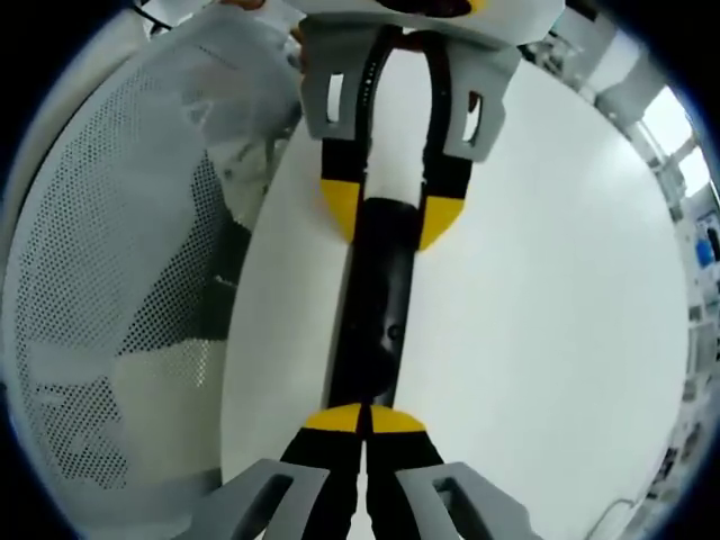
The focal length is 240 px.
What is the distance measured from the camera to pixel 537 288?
0.513 ft

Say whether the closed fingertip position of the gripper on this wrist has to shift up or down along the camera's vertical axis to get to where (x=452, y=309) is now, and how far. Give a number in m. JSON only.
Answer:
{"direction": "up", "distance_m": 0.040}

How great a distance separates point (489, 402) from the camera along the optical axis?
0.140m

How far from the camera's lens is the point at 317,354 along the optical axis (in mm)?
145

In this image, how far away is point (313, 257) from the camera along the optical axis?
0.157 m

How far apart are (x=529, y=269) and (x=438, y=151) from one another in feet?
0.424

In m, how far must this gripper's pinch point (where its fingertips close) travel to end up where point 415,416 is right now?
0.040

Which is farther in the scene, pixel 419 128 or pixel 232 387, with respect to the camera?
pixel 419 128

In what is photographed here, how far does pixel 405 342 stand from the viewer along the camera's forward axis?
0.485ft

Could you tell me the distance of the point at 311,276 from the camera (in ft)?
0.507

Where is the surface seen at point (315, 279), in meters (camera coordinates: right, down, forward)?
(-0.030, -0.005, 0.154)

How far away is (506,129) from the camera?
0.634ft

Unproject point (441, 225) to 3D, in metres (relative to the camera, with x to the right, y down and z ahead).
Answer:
(0.045, -0.035, 0.127)

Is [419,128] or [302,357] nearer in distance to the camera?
[302,357]

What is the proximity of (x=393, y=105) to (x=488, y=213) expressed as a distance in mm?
148

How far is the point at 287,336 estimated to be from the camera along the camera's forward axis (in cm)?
14.7

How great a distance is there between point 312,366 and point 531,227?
0.690 feet

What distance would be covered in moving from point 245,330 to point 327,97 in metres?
0.146

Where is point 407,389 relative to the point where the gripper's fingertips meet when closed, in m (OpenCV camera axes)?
(0.018, 0.010, 0.014)

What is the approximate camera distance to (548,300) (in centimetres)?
15.5

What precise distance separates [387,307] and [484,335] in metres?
0.075

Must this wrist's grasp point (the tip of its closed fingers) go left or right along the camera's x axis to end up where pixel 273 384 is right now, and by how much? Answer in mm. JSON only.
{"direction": "left", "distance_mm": 69}

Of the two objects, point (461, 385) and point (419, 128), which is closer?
point (461, 385)

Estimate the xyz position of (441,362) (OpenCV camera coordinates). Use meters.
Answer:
(0.053, 0.049, 0.145)

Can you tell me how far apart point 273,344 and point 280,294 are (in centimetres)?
3.4
